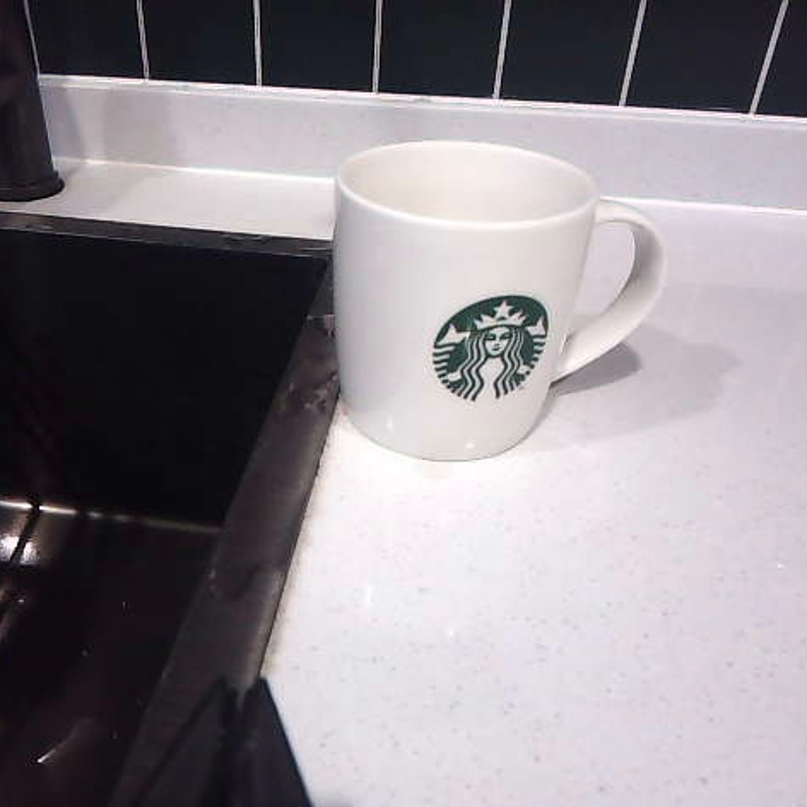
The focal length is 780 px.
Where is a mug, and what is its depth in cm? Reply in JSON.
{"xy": [462, 238], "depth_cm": 22.7}
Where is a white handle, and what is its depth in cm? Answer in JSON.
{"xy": [633, 303], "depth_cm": 30.0}
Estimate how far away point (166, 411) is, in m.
0.477
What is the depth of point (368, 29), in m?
0.489
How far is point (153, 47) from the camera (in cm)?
51.9
